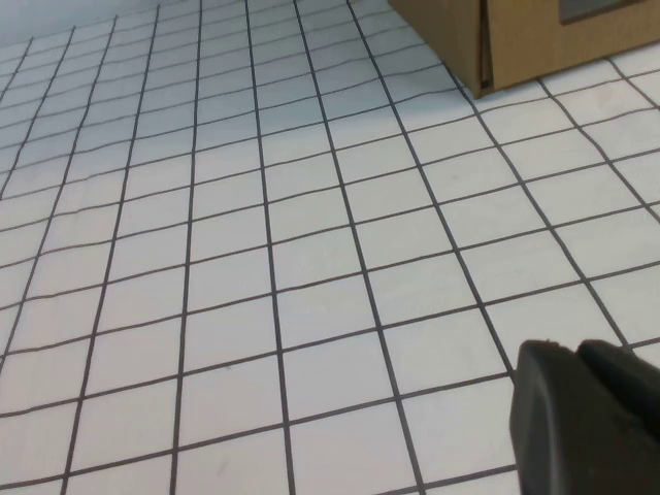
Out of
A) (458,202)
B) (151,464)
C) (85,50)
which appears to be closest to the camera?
(151,464)

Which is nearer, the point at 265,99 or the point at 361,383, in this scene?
the point at 361,383

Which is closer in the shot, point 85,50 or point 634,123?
point 634,123

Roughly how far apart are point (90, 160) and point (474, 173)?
0.910ft

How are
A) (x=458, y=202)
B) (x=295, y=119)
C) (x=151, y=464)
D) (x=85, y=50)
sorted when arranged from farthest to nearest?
(x=85, y=50) → (x=295, y=119) → (x=458, y=202) → (x=151, y=464)

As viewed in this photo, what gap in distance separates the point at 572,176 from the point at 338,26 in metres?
0.288

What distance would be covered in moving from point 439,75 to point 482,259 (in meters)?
0.193

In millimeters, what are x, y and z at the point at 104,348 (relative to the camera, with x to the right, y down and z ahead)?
(-110, 46, 317)

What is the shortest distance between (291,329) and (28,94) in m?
0.413

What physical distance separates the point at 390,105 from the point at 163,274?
198 mm

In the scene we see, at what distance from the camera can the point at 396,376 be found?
0.885ft

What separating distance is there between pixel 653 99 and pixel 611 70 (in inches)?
1.69

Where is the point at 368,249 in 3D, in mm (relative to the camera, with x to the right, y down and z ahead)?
(24, -4, 333)

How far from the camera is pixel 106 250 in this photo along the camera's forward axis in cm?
37.7

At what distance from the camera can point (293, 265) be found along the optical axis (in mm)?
335

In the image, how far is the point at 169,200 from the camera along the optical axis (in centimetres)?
40.2

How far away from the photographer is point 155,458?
26.3cm

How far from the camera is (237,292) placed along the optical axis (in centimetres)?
32.7

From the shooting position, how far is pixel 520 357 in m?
0.114

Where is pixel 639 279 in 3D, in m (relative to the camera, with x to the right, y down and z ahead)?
(0.142, 0.011, 0.284)

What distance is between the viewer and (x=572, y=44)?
405mm

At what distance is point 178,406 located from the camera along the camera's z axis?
0.280 metres

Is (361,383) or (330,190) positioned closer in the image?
(361,383)
